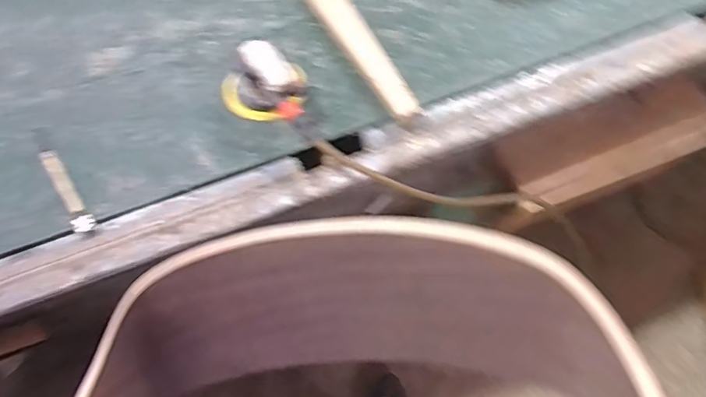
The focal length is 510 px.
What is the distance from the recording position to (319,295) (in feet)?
1.628

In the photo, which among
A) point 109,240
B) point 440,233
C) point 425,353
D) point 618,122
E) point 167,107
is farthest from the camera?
point 618,122

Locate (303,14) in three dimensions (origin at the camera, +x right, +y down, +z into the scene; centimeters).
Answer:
(-8.4, -31.3, 86.5)

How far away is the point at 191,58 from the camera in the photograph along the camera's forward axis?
819 mm

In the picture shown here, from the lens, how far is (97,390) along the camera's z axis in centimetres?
48.2

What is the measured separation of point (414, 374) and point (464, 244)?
3.707 feet

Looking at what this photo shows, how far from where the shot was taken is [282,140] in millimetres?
759

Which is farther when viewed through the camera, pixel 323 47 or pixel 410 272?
pixel 323 47

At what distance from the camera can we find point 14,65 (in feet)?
2.692

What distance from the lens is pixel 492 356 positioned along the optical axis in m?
0.454

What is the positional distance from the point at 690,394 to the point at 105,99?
4.612 feet

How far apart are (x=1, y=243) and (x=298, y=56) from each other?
0.503m

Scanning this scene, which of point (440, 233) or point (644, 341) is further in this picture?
point (644, 341)

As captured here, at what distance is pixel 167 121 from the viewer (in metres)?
0.773

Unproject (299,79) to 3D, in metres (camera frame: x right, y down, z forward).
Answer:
(-0.077, -0.171, 0.733)

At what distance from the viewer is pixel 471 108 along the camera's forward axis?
2.539 ft

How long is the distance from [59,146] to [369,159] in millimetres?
462

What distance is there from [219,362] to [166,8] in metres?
0.623

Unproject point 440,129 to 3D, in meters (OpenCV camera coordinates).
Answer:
(0.131, -0.103, 0.759)

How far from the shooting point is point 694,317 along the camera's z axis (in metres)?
1.230

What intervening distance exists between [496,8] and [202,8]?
0.499 meters

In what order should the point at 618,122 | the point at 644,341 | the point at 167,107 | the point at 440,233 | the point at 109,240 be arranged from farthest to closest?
the point at 644,341, the point at 618,122, the point at 167,107, the point at 109,240, the point at 440,233

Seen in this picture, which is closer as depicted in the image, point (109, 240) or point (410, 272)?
point (410, 272)
